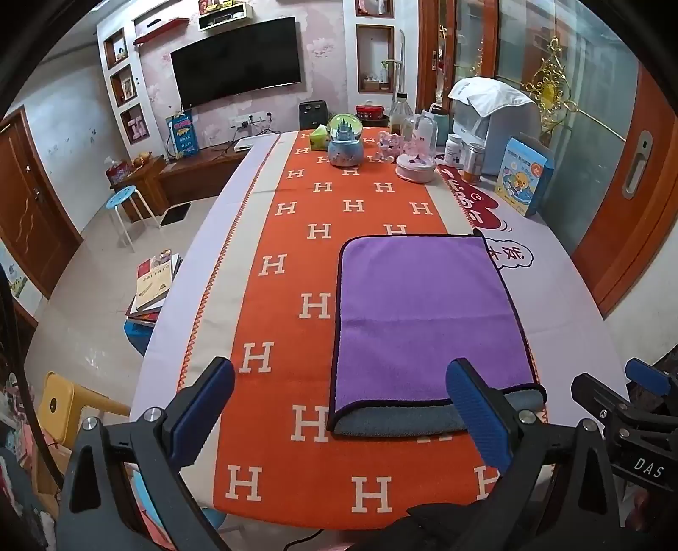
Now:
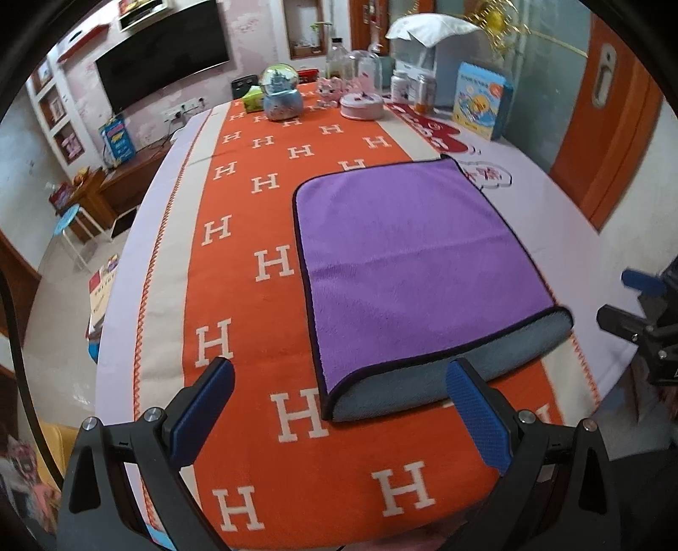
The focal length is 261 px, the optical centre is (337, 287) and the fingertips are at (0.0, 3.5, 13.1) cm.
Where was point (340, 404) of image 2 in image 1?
[341, 421]
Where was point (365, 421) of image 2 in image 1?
[357, 438]
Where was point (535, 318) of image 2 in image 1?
[513, 390]
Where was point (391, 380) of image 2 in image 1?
[383, 413]
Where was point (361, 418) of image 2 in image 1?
[354, 435]
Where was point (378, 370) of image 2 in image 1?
[375, 404]
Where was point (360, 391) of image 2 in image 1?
[358, 416]
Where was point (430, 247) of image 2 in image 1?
[441, 317]
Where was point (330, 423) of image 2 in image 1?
[331, 434]
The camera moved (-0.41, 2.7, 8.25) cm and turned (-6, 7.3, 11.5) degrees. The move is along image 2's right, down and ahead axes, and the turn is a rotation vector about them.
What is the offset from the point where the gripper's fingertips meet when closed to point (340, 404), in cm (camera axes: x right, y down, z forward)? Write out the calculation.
In image 1: (341, 421)
Lens distortion: too large to triangulate
Depth by eye ~ 19.2 cm
Right of the camera ~ 0.2 cm
Down from the camera ~ 9.3 cm
From the fingertips = (right, down, depth) - fingertips = (0.2, 9.3, 19.2) - (0.0, 3.5, 13.1) = (0.2, 5.8, 6.1) cm
Between the fingers? no
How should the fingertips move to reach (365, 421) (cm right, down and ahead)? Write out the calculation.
In image 1: (357, 438)
Lens distortion: too large to triangulate
Depth by eye ~ 20.3 cm
Right of the camera ~ 2.4 cm
Down from the camera ~ 11.6 cm
From the fingertips = (right, down, depth) - fingertips = (2.4, 11.6, 20.3) - (0.0, 3.5, 13.1) = (2.4, 8.1, 7.2) cm
Between the fingers? no
